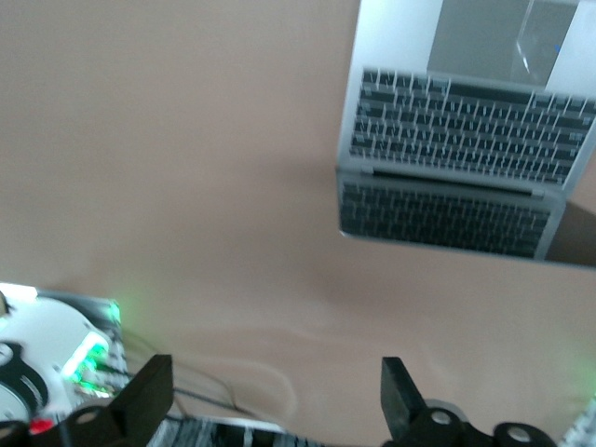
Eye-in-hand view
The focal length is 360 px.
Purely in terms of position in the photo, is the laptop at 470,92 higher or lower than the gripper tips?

Higher

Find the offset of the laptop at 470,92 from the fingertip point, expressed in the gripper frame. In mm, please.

Right 204 millimeters, up 194 millimeters and forward 264 millimeters

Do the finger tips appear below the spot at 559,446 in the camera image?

No

